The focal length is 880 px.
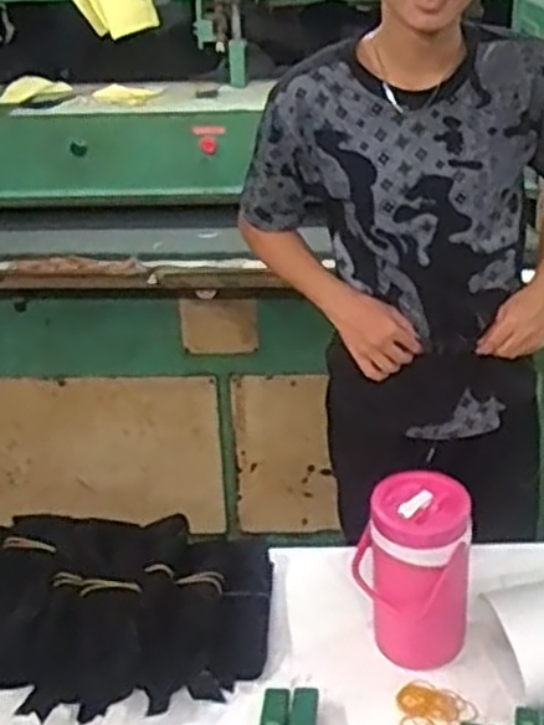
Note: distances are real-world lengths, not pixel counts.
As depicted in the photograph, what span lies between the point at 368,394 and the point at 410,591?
1.248ft

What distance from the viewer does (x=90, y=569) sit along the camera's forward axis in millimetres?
1348

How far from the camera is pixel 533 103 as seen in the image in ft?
3.930

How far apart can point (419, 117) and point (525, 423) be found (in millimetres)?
550

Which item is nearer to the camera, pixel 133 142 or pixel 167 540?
pixel 167 540

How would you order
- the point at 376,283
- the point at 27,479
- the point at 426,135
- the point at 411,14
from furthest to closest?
the point at 27,479 → the point at 376,283 → the point at 426,135 → the point at 411,14

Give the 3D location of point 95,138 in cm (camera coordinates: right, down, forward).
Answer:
(-42.9, -54.3, 212.0)

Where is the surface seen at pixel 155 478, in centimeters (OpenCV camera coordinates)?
(-32.1, 31.8, 252.3)

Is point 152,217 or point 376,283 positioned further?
point 152,217

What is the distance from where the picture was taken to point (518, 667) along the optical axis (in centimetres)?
125.6

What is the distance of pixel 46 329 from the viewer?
2.344m

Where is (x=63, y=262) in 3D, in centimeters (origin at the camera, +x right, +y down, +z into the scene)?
(-46.3, -22.5, 198.3)

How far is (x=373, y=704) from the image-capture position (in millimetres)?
1265

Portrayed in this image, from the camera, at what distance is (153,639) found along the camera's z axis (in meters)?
1.299

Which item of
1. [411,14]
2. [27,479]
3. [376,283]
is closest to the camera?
[411,14]

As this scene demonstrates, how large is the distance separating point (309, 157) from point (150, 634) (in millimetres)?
721

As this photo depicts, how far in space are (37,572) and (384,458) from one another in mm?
586

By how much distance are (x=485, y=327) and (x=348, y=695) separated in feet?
1.835

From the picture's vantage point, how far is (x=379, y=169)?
47.88 inches

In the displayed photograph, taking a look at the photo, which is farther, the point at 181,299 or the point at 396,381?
the point at 181,299

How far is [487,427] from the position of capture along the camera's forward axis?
139.4cm

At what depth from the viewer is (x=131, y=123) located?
2.104 metres

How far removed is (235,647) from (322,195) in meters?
0.676
